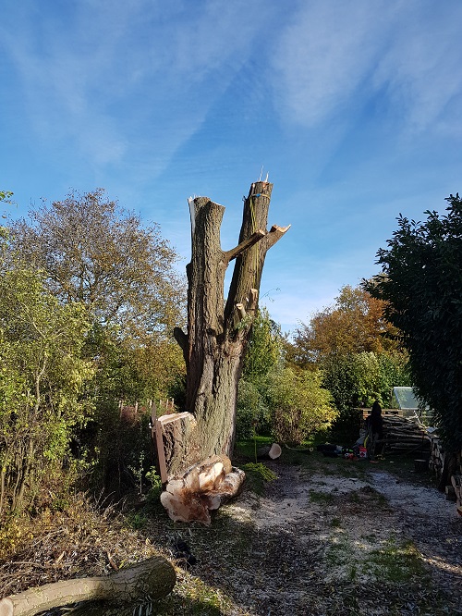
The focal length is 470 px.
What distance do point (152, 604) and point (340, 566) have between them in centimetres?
235

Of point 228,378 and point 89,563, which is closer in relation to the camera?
point 89,563

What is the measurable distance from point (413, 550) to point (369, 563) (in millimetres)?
850

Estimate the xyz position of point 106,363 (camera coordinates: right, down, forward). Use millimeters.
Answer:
(-2568, 1136, 9797)

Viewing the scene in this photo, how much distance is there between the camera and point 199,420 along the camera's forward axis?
29.2 ft

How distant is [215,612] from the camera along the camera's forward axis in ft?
16.0

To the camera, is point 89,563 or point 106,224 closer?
point 89,563

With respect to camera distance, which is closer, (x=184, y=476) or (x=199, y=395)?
(x=184, y=476)

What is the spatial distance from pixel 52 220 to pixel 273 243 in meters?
12.6

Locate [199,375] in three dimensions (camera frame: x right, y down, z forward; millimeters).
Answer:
(-625, 1331, 9297)

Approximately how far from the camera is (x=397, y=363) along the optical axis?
21359 mm

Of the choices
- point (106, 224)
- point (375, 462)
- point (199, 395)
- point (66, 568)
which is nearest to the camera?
point (66, 568)

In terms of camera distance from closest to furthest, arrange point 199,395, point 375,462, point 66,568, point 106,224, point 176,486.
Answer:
1. point 66,568
2. point 176,486
3. point 199,395
4. point 375,462
5. point 106,224

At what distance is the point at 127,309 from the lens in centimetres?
1964

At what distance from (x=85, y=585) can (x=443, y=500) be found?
722cm

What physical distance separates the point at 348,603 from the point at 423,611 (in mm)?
751

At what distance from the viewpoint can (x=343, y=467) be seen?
1253cm

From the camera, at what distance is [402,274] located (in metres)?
9.53

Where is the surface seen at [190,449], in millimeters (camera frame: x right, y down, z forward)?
(-720, 2524, 8492)

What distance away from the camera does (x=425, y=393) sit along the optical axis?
1010cm

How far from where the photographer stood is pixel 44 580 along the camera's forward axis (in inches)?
212

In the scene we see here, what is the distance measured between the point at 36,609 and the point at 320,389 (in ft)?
42.5

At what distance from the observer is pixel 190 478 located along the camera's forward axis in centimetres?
763
